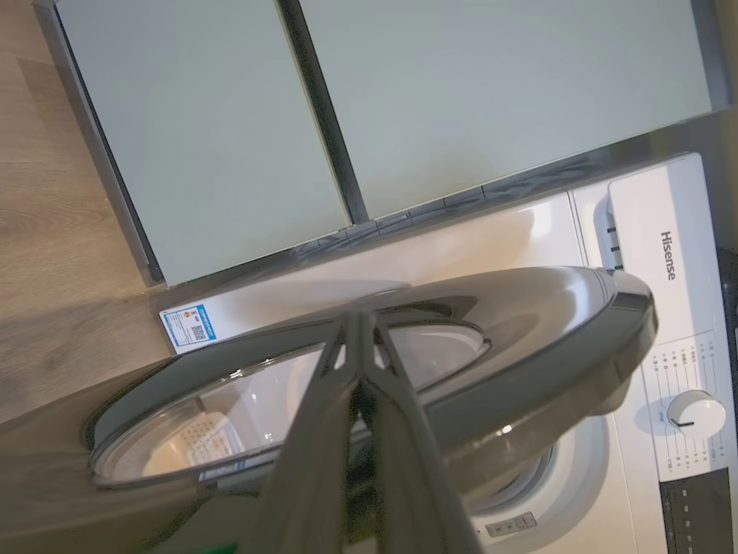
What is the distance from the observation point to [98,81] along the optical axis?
54.6 centimetres

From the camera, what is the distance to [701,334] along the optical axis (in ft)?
1.292

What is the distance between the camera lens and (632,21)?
0.326m

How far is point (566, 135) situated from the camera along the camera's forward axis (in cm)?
37.2

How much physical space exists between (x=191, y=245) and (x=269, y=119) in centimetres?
24.3

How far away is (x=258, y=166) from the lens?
498 millimetres

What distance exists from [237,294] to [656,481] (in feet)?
2.011

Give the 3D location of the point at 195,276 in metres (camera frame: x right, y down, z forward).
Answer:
(-0.283, 0.000, 0.606)

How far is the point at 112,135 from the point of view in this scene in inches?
22.35

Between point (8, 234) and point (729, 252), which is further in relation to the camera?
point (8, 234)

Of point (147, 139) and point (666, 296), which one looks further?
point (147, 139)

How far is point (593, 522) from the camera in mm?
500

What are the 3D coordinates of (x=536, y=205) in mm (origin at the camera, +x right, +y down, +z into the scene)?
(182, -77, 408)

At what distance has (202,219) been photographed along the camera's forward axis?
56.0 cm

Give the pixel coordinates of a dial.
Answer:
(696, 412)

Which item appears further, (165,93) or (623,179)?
(165,93)

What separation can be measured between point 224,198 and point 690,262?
56.7 centimetres

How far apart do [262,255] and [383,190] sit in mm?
210
